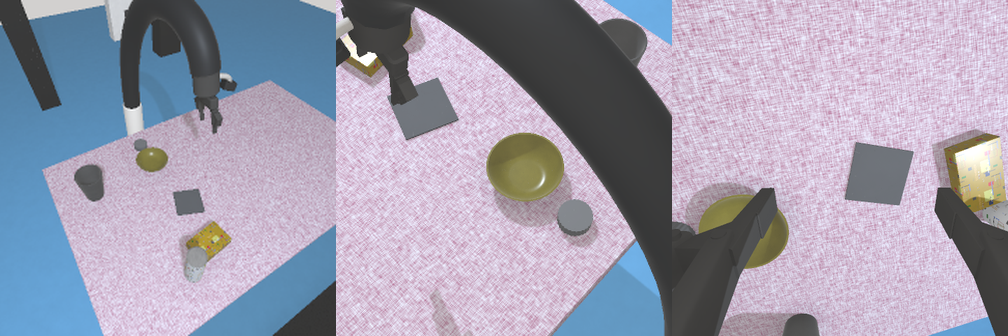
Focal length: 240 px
depth at the tile at [878, 174] (cm) = 38
greater camera distance (point [858, 235], point [727, 24]) = point [858, 235]
the box at [977, 171] z distance from camera (cm) = 37
spatial distance the box at [977, 171] to the tile at [878, 174] (cm) = 16
camera-to-point [687, 82] distance (cm) = 32
est. distance point [861, 257] to point [979, 106] (cm) = 32
point [861, 257] z-depth (cm) = 43
